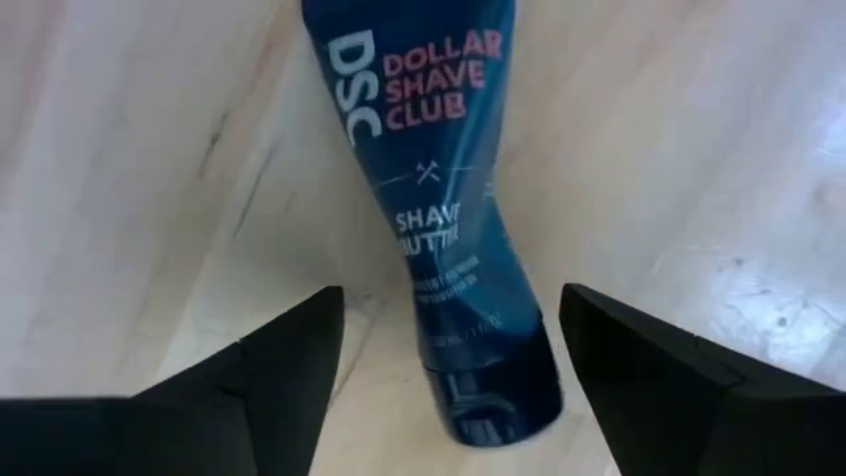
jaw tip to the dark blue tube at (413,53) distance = 6 cm.
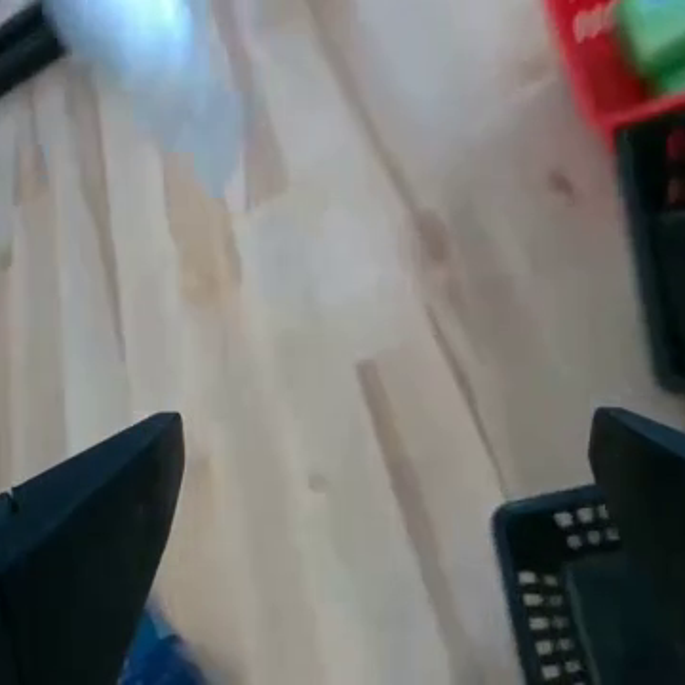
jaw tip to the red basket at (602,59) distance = 27 cm.
